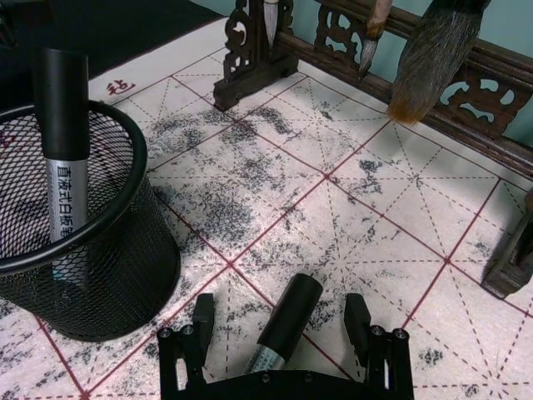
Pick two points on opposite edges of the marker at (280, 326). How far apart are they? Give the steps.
True span ≈ 1.8 cm
Opposite edges: (268, 320), (300, 336)
Span in the image = √((300 − 268)² + (336 − 320)²) = 36 px
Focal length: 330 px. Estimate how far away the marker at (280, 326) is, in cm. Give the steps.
Distance from the camera = focal length × true span / span in the image = 330 × 1.8 / 36 = 16.5 cm
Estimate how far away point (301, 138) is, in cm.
27.8
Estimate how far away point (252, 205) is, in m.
0.234
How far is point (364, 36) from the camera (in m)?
0.213
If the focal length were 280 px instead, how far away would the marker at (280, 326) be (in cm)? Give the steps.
Distance from the camera = focal length × true span / span in the image = 280 × 1.8 / 36 = 14.0 cm
